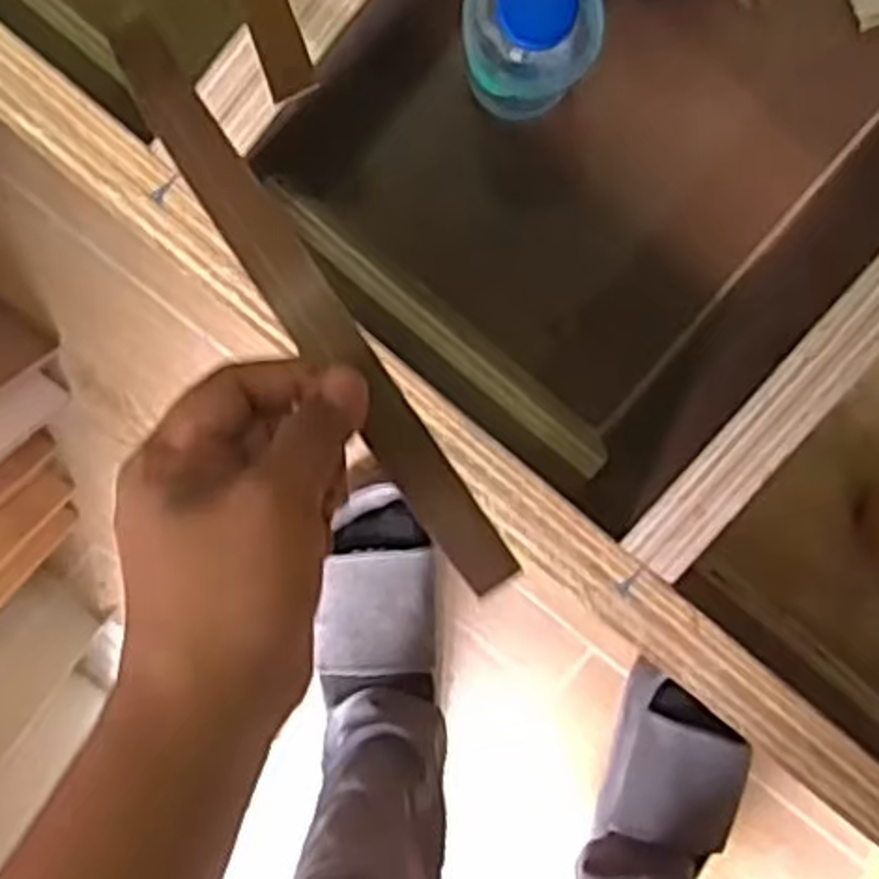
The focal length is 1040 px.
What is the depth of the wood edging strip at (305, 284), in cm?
38.9
